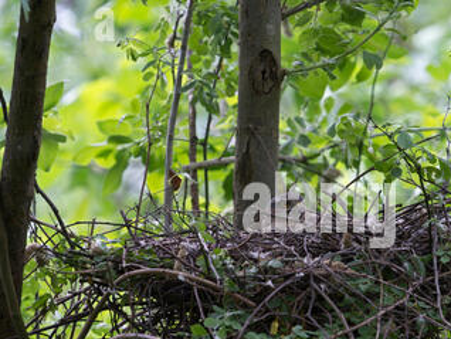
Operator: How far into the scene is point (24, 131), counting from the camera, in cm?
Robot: I'd say 153 cm.
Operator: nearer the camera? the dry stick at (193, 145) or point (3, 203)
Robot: That would be point (3, 203).
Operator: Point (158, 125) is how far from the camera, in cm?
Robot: It's 205 cm away.
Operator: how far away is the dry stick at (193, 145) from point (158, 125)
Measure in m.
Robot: About 0.10 m, straight-line.
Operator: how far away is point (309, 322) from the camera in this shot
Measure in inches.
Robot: That's 57 in.
